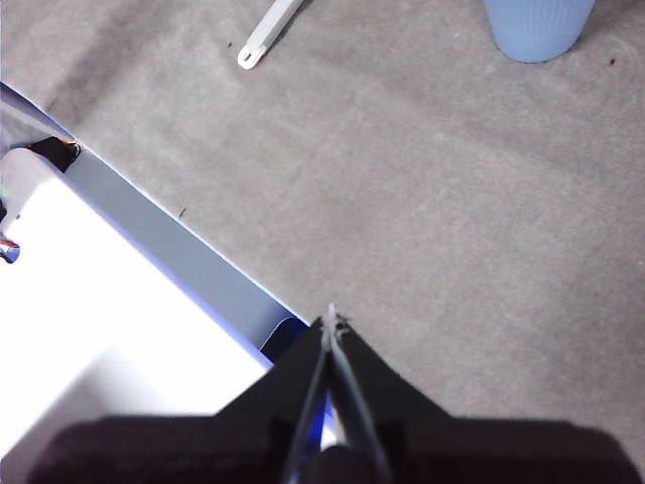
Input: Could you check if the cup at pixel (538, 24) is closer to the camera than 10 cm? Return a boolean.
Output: False
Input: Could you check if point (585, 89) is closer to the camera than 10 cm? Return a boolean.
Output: False
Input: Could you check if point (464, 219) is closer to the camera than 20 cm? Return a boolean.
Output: False
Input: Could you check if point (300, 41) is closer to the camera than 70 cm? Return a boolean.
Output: True
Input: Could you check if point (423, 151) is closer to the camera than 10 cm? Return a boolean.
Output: False
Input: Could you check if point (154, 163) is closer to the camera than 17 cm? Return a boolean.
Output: False
